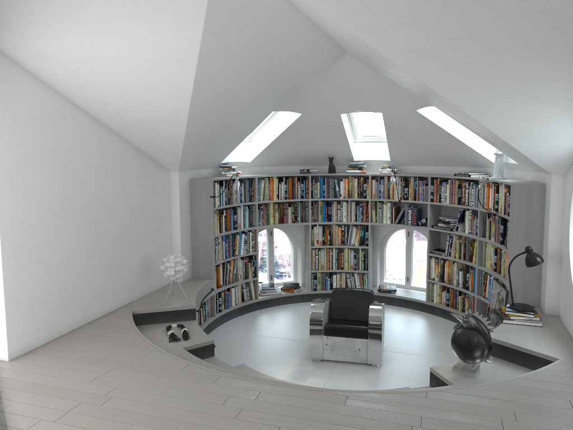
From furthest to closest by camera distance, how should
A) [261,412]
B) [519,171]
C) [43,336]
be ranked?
[519,171]
[43,336]
[261,412]

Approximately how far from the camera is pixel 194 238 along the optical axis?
6.77 metres

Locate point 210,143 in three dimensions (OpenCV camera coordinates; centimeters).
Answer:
(-93, -70, 607)

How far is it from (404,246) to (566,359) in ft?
85.9

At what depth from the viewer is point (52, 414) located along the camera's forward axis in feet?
10.9

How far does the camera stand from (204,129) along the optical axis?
543 centimetres

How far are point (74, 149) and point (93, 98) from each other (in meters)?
0.56

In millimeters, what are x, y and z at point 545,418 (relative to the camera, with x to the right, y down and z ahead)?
(1685, 1421, 3229)

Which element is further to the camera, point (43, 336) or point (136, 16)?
point (43, 336)

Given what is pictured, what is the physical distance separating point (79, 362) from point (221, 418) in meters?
1.56

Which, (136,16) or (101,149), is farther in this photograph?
(101,149)

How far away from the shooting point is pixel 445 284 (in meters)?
7.09

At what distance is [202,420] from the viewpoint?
3231mm

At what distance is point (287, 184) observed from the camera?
771 centimetres

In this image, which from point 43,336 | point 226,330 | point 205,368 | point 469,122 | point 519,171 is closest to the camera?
point 205,368

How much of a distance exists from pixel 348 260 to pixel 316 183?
1.43 metres

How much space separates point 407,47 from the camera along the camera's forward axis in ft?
10.9

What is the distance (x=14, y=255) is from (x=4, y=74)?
1.50 meters

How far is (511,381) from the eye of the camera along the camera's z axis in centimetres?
374

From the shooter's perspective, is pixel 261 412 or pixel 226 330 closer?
pixel 261 412

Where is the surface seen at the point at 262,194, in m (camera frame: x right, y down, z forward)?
(-0.36, -0.09, 7.49)

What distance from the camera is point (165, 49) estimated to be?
146 inches

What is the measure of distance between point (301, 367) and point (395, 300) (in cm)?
263
